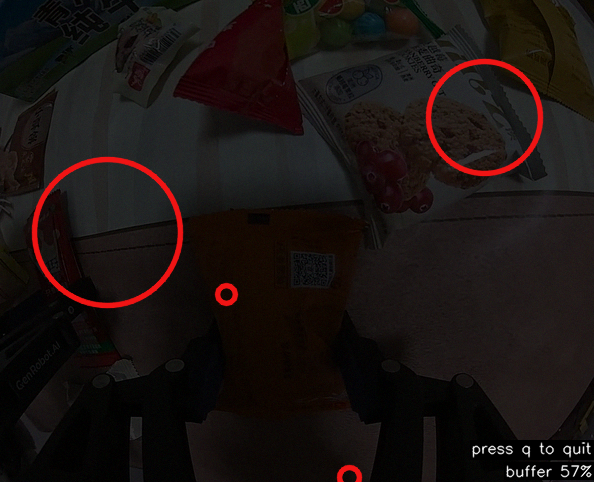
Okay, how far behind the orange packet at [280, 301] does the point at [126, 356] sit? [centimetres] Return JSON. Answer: {"answer_cm": 3.6}
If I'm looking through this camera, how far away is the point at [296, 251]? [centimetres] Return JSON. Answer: {"answer_cm": 8.8}
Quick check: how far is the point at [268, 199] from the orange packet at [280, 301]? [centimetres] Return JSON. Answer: {"answer_cm": 4.3}
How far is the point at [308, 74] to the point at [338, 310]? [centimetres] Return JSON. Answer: {"answer_cm": 10.1}
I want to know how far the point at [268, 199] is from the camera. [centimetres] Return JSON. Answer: {"answer_cm": 10.8}
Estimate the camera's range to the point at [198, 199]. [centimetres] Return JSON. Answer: {"answer_cm": 11.2}
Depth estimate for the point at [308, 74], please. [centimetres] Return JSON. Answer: {"answer_cm": 9.9}
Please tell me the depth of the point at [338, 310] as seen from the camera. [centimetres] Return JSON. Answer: {"answer_cm": 9.3}
